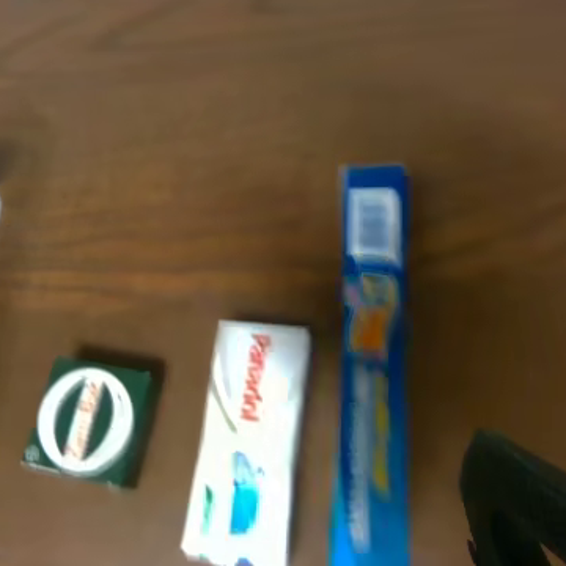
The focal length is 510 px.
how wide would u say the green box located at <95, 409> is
Roughly 6.3 centimetres.
